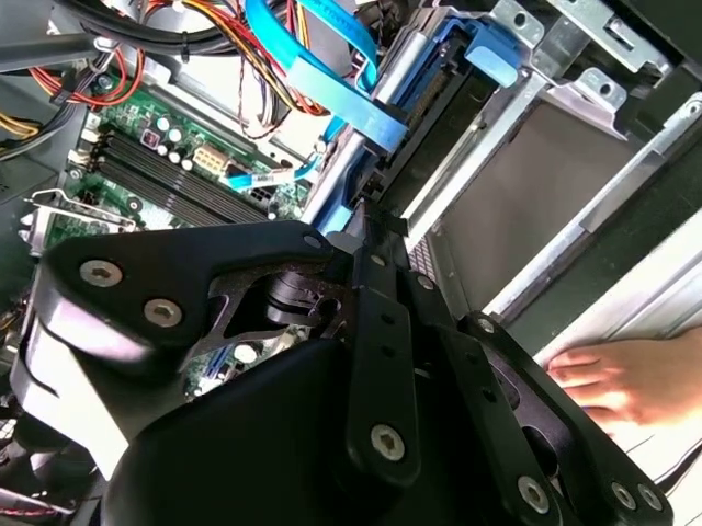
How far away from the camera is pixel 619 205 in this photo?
0.476 feet

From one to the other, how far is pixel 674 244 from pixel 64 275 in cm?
40.4

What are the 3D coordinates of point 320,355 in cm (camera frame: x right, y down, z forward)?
(-0.6, 1.9, 8.5)

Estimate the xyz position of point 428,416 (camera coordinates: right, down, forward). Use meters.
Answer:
(0.015, 0.030, 0.082)

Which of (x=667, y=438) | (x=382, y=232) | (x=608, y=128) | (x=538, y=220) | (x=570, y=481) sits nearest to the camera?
(x=570, y=481)

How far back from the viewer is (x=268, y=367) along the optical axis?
7.7 cm

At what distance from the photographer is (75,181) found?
31.3 cm

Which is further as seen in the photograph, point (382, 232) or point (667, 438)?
point (667, 438)

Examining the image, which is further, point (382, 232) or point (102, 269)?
point (382, 232)

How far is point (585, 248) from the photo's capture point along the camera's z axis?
0.151 meters

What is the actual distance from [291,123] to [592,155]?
0.628ft

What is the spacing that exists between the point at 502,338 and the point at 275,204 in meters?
0.227

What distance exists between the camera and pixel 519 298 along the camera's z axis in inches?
6.54

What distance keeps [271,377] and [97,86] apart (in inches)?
11.23

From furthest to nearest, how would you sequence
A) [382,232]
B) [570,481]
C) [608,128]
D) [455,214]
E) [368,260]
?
[455,214] → [608,128] → [382,232] → [368,260] → [570,481]

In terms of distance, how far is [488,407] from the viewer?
0.268 ft

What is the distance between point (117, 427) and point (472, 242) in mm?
229

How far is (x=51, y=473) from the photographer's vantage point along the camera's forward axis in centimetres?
28.5

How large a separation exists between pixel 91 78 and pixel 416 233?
0.233 metres

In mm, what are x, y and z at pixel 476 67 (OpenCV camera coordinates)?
(41, -63, 140)

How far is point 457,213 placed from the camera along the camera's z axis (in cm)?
30.9

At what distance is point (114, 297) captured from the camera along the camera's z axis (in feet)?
0.222

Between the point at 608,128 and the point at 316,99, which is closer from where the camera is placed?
the point at 316,99
